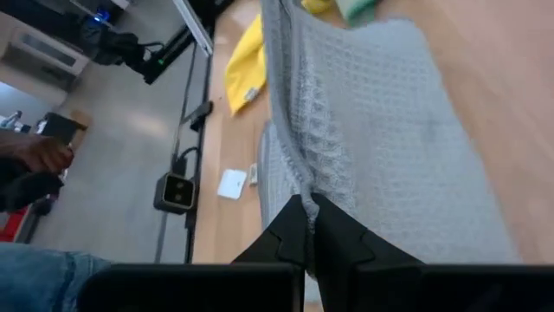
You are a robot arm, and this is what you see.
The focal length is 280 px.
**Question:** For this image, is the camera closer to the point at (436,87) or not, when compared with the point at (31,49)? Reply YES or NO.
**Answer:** YES

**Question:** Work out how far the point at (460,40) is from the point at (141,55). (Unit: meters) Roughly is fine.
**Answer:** Approximately 0.71 m

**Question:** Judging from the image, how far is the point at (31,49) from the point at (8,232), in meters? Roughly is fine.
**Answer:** Approximately 3.24 m

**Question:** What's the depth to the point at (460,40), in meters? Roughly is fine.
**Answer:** Approximately 0.22 m

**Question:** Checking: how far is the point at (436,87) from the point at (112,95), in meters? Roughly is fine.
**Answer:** Approximately 5.31 m

